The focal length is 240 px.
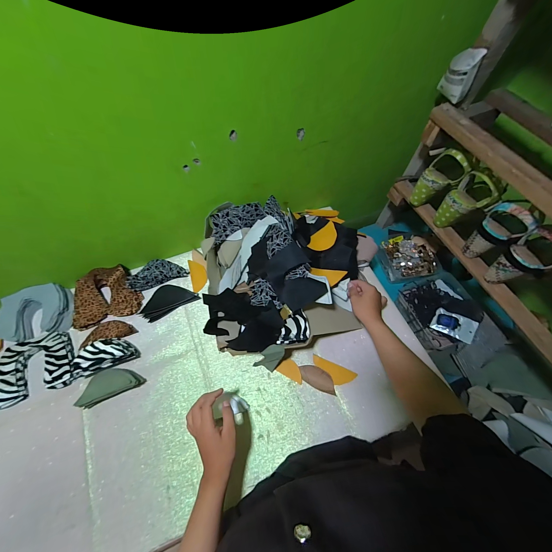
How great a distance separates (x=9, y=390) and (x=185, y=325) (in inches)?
14.86

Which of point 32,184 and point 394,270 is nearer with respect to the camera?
point 32,184

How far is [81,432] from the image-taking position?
1.664 feet

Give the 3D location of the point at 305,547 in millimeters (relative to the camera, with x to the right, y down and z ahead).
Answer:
(24, 222, 197)

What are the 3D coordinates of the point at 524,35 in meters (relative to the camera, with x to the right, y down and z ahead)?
(0.517, -0.501, 0.502)

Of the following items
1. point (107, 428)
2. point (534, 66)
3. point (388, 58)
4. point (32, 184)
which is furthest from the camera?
point (534, 66)

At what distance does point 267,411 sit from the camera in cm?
53.2

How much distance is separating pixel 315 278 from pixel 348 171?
36.8 cm

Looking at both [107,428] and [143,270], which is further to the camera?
[143,270]

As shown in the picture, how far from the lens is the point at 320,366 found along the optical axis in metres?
0.571

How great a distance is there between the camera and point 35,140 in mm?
360

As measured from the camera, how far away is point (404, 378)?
40.7 cm

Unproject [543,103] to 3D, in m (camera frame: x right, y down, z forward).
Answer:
(0.656, -0.423, 0.592)

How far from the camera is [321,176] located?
666mm

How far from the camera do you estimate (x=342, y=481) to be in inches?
10.16

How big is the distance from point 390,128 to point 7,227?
2.780ft

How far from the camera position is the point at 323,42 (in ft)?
1.381

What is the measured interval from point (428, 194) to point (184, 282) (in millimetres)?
671

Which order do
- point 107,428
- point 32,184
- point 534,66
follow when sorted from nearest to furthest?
point 32,184 → point 107,428 → point 534,66

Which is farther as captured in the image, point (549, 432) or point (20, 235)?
point (549, 432)

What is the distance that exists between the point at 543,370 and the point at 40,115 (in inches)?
45.00

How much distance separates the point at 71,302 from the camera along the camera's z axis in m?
0.618

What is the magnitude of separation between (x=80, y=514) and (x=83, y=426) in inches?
5.80
